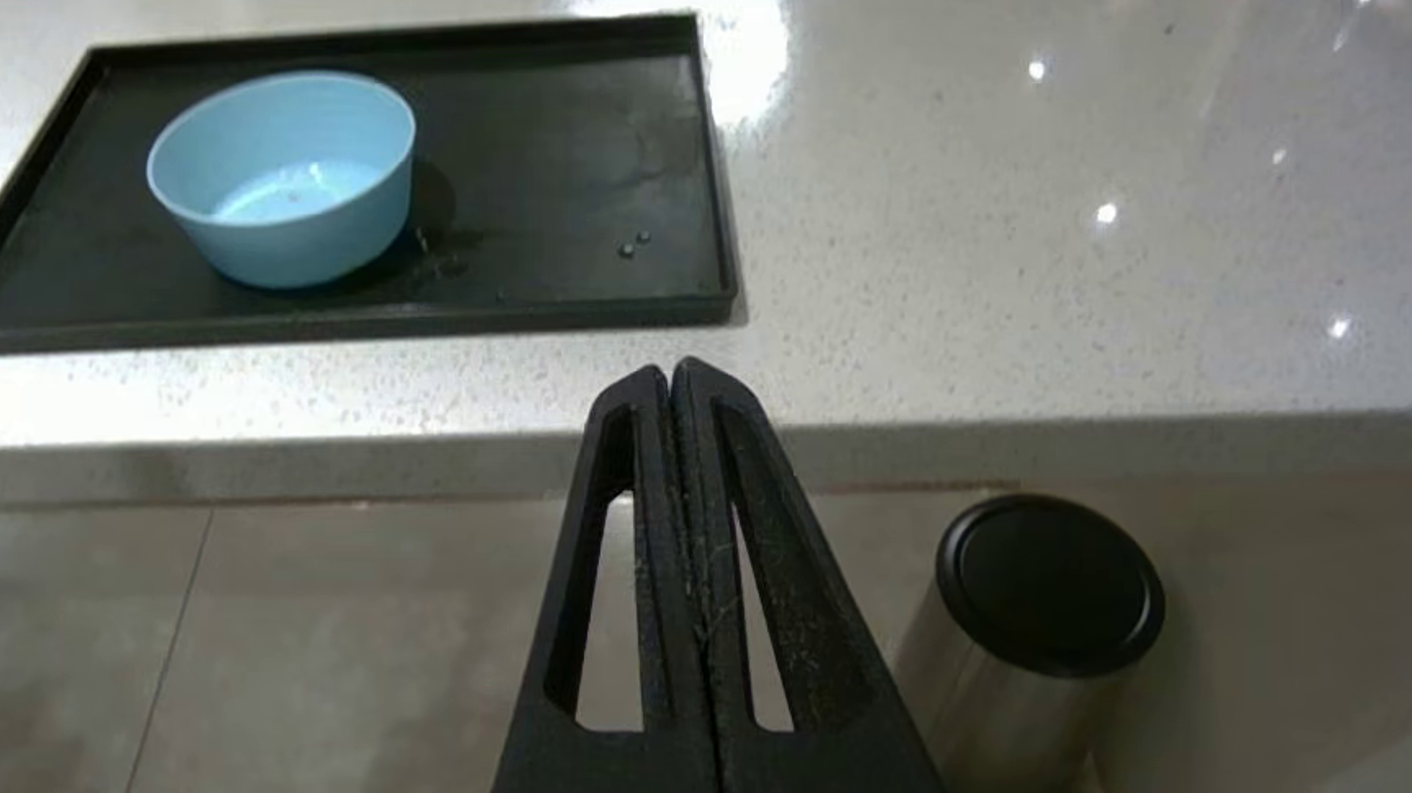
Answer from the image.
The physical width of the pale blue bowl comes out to 12.2 cm.
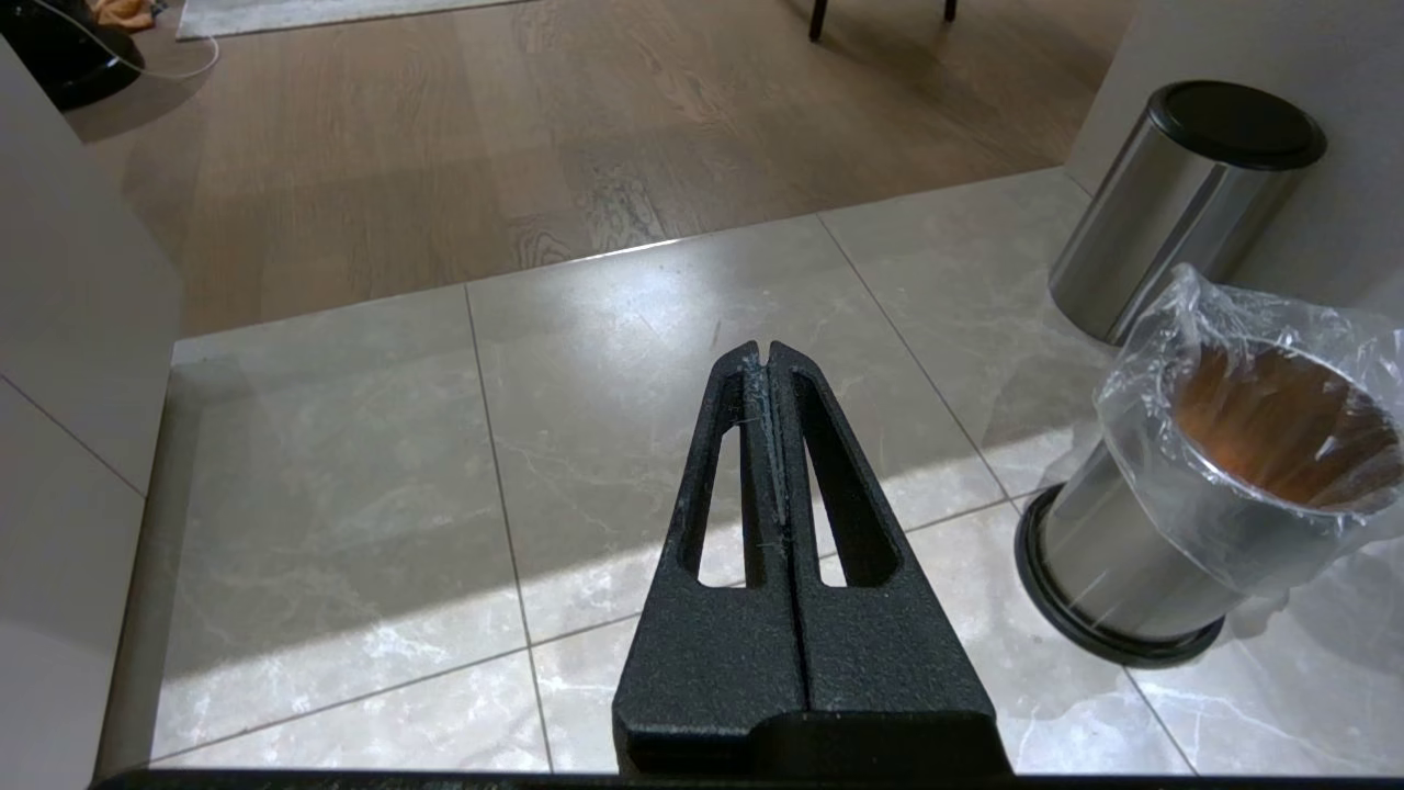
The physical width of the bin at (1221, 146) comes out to 20.6 cm.
